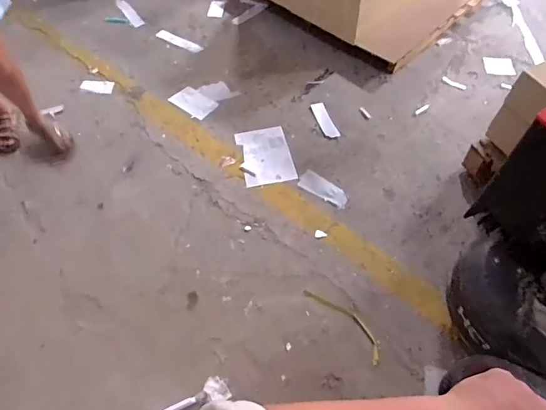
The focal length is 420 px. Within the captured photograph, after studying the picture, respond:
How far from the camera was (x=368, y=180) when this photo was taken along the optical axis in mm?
1648

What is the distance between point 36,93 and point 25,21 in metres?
0.368

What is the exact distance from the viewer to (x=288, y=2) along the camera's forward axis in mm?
2044

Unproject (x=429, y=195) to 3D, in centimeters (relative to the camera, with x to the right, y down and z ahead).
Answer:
(59.2, -3.7, 160.8)

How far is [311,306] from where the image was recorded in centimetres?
141.3

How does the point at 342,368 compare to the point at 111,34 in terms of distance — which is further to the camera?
the point at 111,34

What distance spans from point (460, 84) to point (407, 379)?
4.591 feet

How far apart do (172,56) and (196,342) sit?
1.373 meters

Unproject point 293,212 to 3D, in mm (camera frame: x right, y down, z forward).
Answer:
(79, 28, 1649)

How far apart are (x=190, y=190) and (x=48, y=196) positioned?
1.814 ft

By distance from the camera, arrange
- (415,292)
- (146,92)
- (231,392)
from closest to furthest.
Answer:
(231,392) < (415,292) < (146,92)

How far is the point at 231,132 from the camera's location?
6.048 ft

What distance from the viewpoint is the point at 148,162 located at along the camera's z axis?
1.740 meters

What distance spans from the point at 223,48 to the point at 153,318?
4.465 ft

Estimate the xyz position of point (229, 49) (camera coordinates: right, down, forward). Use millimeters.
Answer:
(-217, -773, 2115)

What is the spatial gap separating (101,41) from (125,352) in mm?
1500

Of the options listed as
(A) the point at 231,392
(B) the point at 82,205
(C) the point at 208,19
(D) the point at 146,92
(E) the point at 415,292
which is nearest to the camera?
(A) the point at 231,392

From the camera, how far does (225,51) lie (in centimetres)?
210.3

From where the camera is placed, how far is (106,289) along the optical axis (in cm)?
143.1

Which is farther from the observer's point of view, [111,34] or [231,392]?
[111,34]

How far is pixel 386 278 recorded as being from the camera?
1452mm

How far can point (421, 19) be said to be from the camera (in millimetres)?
1998

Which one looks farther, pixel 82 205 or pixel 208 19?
pixel 208 19
